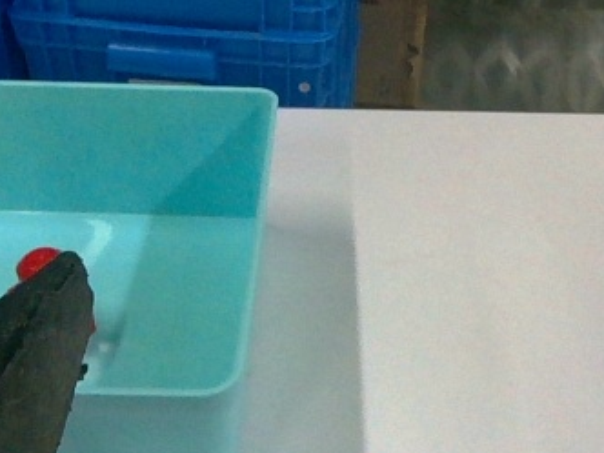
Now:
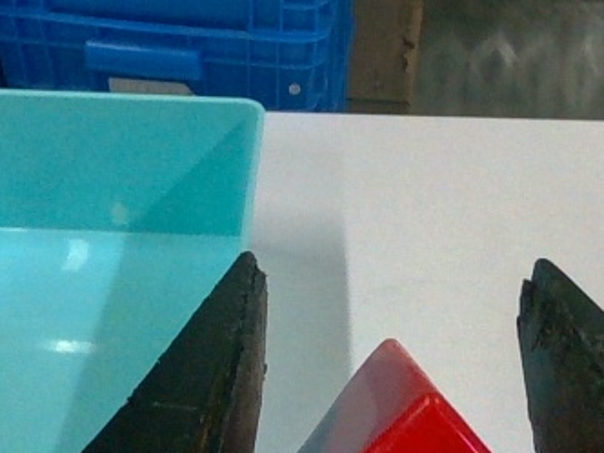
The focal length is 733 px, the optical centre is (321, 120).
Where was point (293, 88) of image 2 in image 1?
[303, 86]
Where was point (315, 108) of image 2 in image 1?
[324, 105]
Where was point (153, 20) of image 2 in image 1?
[171, 24]
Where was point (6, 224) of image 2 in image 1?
[39, 208]
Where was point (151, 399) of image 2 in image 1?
on the gripper
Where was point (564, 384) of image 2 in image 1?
on the gripper
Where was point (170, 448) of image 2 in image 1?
on the gripper
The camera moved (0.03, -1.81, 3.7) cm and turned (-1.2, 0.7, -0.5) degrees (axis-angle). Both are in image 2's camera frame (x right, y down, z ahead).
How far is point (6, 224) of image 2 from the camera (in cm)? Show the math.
Same point in image 1: (39, 208)
Lens distortion: small
Corrected for the turn = (39, 208) rotated by (1.2, -0.7, 0.5) degrees = (29, 190)
Parallax in y = 190 - 224 = -34 px
Pixels from centre = 190 - 120 = 70 px
Depth = (focal length × move down - pixels from centre × move ahead) / parallax = (733 × (-1.81) - 70 × 3.7) / (-34) = (-1326.73 - 259) / (-34) = -1585.73 / (-34) = 46.6 cm
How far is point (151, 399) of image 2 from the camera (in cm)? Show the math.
Same point in image 1: it moves with the camera, so can't triangulate
Estimated depth ≈ 7.2 cm
